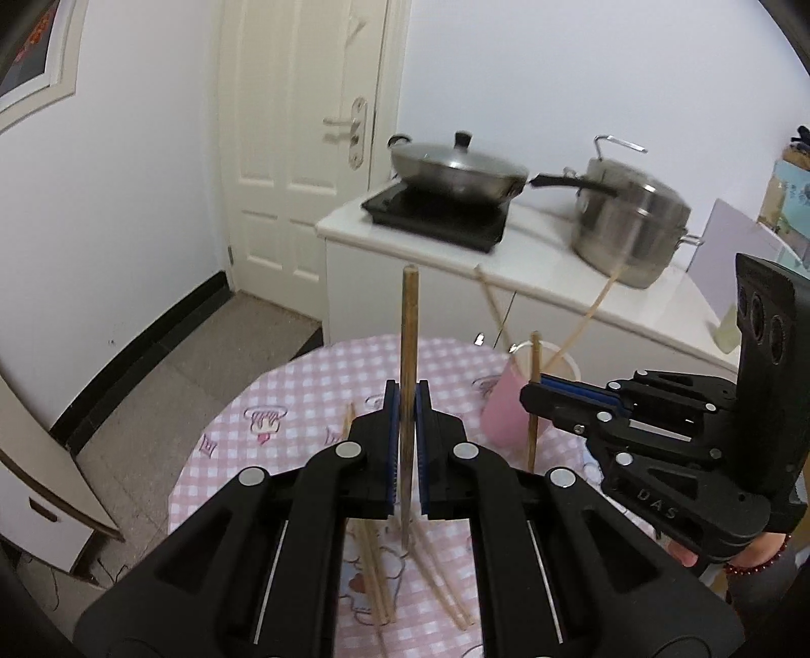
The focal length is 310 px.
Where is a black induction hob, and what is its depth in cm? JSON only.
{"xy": [423, 213], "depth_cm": 59.2}
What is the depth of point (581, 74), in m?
0.575
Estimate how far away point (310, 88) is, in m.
0.863
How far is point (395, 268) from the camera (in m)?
0.577
